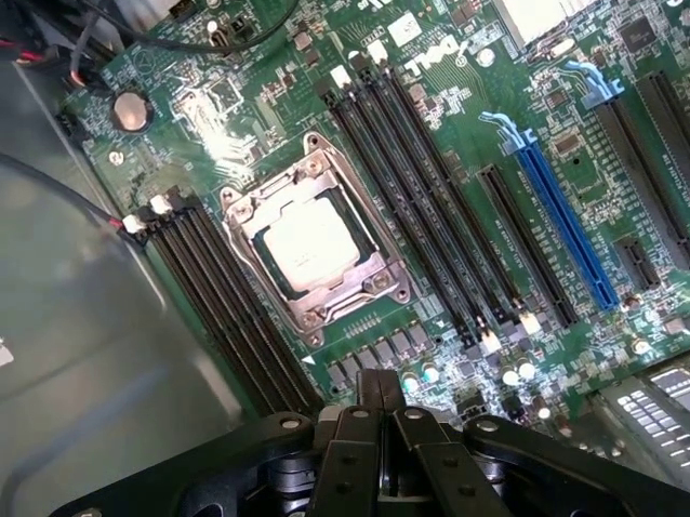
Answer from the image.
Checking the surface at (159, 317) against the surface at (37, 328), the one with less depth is the surface at (37, 328).
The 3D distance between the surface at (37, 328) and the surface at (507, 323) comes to 20.6cm.
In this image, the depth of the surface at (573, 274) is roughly 21.5cm.
